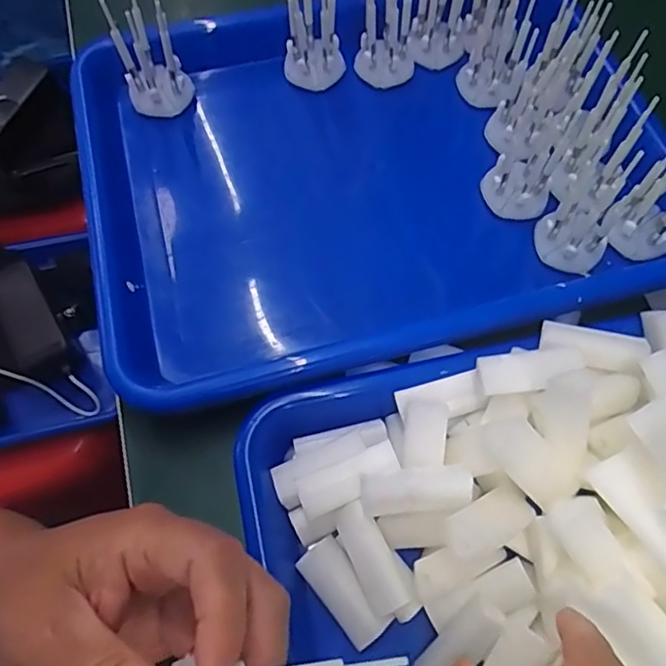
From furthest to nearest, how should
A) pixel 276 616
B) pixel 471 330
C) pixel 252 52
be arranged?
pixel 252 52, pixel 471 330, pixel 276 616

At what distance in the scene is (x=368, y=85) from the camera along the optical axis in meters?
0.382

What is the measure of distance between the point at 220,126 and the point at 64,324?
40.6 centimetres

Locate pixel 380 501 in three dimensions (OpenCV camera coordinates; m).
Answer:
(0.020, 0.069, 0.243)

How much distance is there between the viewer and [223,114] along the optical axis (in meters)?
0.385

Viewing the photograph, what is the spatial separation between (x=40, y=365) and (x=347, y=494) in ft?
1.597

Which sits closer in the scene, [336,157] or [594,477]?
[594,477]

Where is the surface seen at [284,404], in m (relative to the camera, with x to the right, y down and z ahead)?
(-0.023, 0.034, 0.281)

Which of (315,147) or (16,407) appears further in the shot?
(16,407)

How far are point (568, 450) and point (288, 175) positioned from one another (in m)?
0.261

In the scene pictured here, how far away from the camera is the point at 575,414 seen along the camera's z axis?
0.253 metres

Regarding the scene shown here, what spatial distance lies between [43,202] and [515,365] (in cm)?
70.9

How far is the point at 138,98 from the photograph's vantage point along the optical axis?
36.2 centimetres

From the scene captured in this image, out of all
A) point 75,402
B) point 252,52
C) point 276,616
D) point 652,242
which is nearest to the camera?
point 276,616

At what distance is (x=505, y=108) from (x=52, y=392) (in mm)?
540

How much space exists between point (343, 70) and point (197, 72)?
0.096 meters

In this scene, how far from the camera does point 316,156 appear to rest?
405 millimetres

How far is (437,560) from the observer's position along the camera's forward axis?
24.7 cm

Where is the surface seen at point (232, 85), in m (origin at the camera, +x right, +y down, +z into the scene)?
(-0.067, -0.167, 0.389)

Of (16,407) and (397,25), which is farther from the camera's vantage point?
(16,407)

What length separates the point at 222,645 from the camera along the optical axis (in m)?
0.176

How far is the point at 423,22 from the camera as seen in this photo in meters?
0.374

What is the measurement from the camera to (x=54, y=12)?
0.823 m
